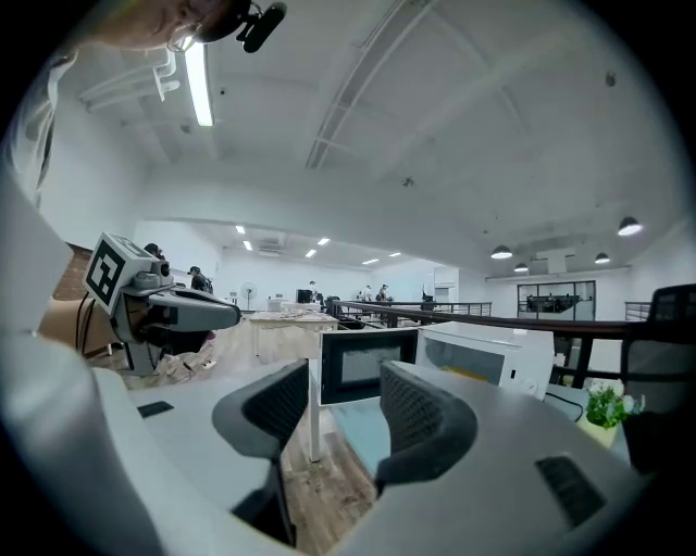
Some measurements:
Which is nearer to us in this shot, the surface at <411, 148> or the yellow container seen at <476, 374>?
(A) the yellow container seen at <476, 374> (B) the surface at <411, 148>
A
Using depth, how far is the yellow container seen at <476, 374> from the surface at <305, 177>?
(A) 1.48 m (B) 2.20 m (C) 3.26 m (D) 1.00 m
C
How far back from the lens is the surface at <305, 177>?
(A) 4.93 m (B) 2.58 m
B
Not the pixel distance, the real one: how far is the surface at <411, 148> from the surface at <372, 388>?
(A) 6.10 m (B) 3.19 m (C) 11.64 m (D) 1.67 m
B
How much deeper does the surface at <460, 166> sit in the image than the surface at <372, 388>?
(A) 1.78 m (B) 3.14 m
A
